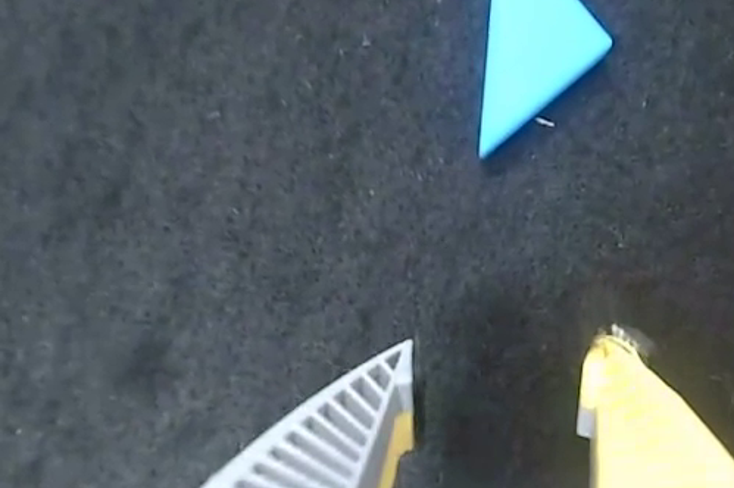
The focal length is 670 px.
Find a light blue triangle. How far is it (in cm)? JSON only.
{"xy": [537, 40], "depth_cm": 13.7}
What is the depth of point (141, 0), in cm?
14.6
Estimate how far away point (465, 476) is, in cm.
14.4
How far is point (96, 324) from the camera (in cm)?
14.6
